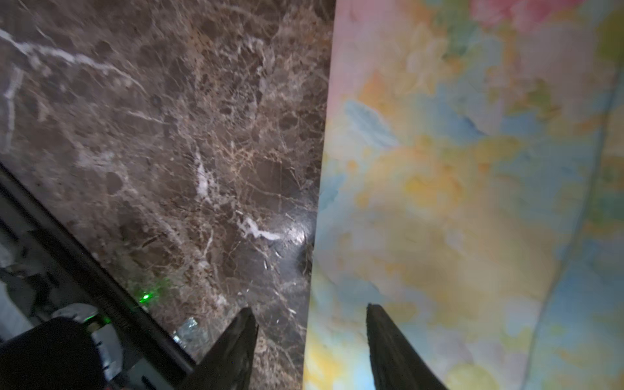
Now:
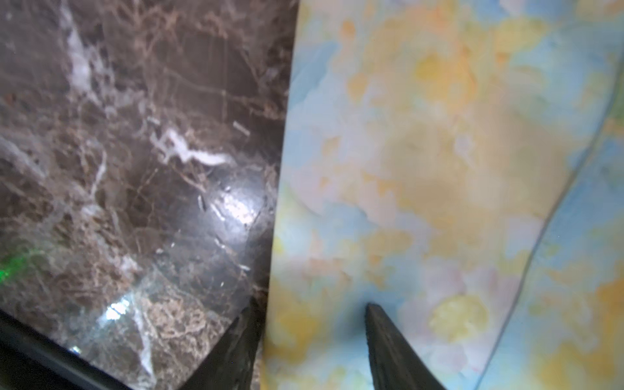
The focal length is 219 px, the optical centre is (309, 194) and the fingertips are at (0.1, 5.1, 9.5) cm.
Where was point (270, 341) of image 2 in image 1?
[307, 371]
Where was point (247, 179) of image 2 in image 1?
[293, 250]
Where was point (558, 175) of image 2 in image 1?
[548, 264]
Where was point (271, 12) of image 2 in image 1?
[308, 146]
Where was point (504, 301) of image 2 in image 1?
[514, 376]
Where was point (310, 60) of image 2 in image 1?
[328, 185]
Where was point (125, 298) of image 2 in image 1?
[218, 322]
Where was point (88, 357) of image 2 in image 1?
[195, 358]
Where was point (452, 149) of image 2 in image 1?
[443, 241]
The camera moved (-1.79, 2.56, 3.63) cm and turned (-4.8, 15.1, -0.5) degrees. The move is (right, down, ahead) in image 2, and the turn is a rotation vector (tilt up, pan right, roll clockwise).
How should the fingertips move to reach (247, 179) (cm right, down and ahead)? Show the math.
Match in image 1: (293, 250)
Lens distortion: small, but non-square pixels can throw off triangulation
Depth ≈ 8.8 cm
Right of the camera = (x - centre x) * depth / focal length = (247 - 309) * 8.8 / 219 = -2.5 cm
Down from the camera = (y - centre y) * depth / focal length = (179 - 194) * 8.8 / 219 = -0.6 cm
From the fingertips = (right, down, depth) - fingertips = (-2.5, -0.6, 8.8) - (0.1, 5.1, 9.5) = (-2.6, -5.7, -0.7) cm
Would the fingertips close on that exact spot? no
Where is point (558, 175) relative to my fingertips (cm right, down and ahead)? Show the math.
Match in image 1: (548, 264)
Lens distortion: small
Corrected for the turn = (548, 264) rotated by (4.8, -15.1, 0.5) degrees = (445, 234)
Shift in x = 445 - 558 = -113 px
Pixels from centre = 445 - 309 = 136 px
Depth = (focal length * move right - pixels from centre * move ahead) / shift = (219 * (-1.79) - 136 * 3.63) / (-113) = (-392.01 - 493.68) / (-113) = -885.69 / (-113) = 7.8 cm
Right of the camera = (x - centre x) * depth / focal length = (558 - 309) * 7.8 / 219 = 8.9 cm
Down from the camera = (y - centre y) * depth / focal length = (175 - 194) * 7.8 / 219 = -0.7 cm
From the fingertips = (right, down, depth) - fingertips = (8.9, -0.7, 7.8) - (0.1, 5.1, 9.5) = (8.8, -5.8, -1.7) cm
Would the fingertips close on that exact spot? no
